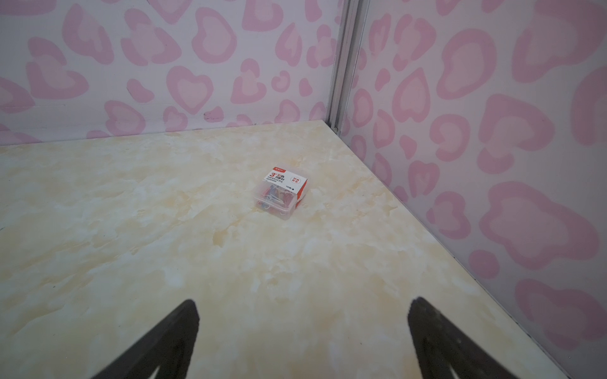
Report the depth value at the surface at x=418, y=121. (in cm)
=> 32.8 cm
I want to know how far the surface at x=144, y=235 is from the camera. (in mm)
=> 221 mm
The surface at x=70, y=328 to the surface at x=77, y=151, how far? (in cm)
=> 26.2 cm
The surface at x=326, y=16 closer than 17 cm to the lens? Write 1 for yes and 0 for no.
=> 0
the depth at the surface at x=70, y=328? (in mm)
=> 158 mm
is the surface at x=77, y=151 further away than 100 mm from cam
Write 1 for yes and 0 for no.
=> 1
